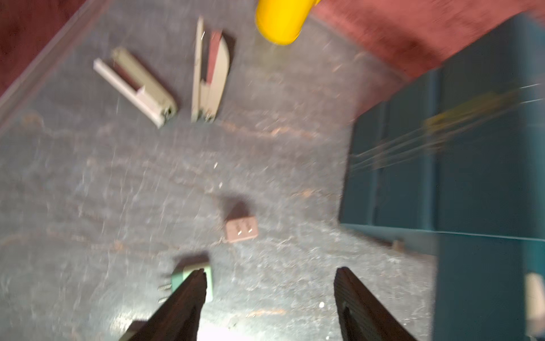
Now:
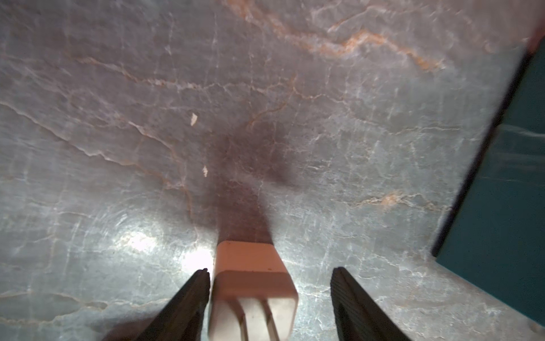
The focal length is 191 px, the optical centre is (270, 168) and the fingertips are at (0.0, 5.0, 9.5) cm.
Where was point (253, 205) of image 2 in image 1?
[240, 199]
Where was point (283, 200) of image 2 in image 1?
[254, 196]
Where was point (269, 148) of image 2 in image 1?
[246, 174]
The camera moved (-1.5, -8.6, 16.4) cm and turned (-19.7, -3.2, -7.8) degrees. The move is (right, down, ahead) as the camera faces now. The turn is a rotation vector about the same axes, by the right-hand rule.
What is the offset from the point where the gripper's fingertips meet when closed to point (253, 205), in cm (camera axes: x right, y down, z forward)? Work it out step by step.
Same point in image 1: (240, 199)
Lens distortion: small
Without the rotation = (240, 199) rotated by (19.7, 3.2, 7.8) degrees = (251, 129)
Disparity in y = 129 − 205 = -76 px
Pixels from centre = 129 − 168 = -39 px
Depth = (focal length × move down − pixels from centre × move ahead) / disparity = (191 × (-8.6) − (-39) × 16.4) / (-76) = (-1642.6 − (-639.6)) / (-76) = -1003 / (-76) = 13.2 cm
Right of the camera ≈ -1.2 cm
Down from the camera ≈ 2.4 cm
Offset = (right, down, depth) − fingertips = (-1.2, 2.4, 13.2) − (0.0, 5.0, 9.5) = (-1.2, -2.6, 3.7) cm
Between the fingers? no
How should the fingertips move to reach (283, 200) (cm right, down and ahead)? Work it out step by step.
Same point in image 1: (254, 196)
Lens distortion: small
Without the rotation = (254, 196) rotated by (19.7, 3.2, 7.8) degrees = (266, 128)
Disparity in y = 128 − 200 = -72 px
Pixels from centre = 128 − 168 = -40 px
Depth = (focal length × move down − pixels from centre × move ahead) / disparity = (191 × (-8.6) − (-40) × 16.4) / (-72) = (-1642.6 − (-656)) / (-72) = -986.6 / (-72) = 13.7 cm
Right of the camera ≈ 0.9 cm
Down from the camera ≈ 2.1 cm
Offset = (right, down, depth) − fingertips = (0.9, 2.1, 13.7) − (0.0, 5.0, 9.5) = (0.9, -2.9, 4.2) cm
Between the fingers? no
